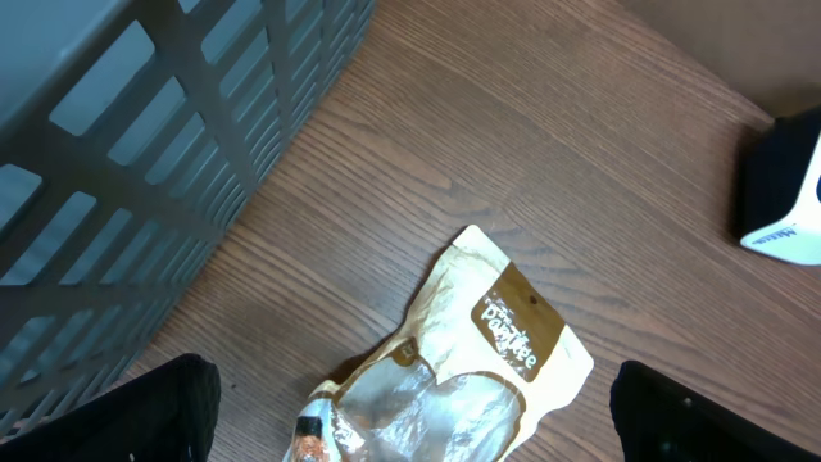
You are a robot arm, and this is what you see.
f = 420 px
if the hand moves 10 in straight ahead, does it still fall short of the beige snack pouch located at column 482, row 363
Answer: nope
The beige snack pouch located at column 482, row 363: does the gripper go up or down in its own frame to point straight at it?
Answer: It's down in the gripper's frame.
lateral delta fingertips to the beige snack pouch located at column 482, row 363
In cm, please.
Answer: It comes to 5.0 cm right.
